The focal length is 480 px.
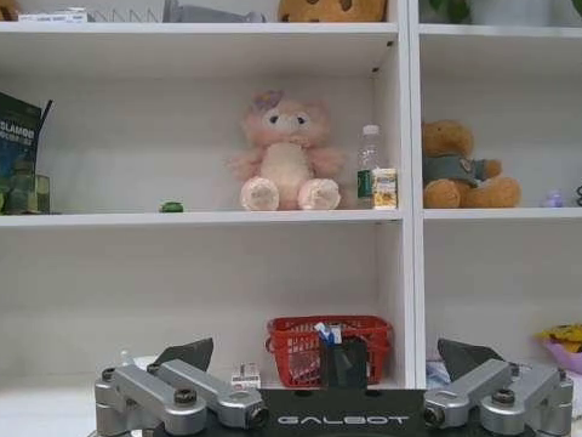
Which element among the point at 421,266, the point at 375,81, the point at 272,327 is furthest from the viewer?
the point at 375,81

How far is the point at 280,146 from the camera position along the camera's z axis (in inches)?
38.90

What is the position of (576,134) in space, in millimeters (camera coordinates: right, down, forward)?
(689, -204, 1130)

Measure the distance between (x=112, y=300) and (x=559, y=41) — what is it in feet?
3.56

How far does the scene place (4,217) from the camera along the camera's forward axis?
2.780 ft

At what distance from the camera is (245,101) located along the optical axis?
43.73 inches

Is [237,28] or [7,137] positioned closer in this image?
[237,28]

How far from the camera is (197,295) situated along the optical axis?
42.89 inches

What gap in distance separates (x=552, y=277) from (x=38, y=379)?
3.937 feet

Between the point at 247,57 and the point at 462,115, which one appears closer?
the point at 247,57

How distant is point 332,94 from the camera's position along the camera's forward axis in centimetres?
111.6

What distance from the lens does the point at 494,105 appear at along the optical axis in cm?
112.6

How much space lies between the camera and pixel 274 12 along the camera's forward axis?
1.12m

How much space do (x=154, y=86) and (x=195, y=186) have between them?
0.25m

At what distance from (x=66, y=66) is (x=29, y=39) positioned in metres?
0.14

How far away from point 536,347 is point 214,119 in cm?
93.7

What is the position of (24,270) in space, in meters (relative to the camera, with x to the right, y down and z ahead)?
(-0.601, 0.117, 1.080)

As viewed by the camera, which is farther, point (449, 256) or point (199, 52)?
point (449, 256)

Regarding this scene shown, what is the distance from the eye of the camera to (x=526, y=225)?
43.55 inches

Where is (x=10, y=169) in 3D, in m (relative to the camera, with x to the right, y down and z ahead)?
(-0.586, -0.102, 1.006)

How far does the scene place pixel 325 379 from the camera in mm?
842

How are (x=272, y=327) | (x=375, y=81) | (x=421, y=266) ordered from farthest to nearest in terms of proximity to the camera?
(x=375, y=81) > (x=272, y=327) > (x=421, y=266)

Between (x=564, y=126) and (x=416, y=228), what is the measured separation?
55.4 centimetres
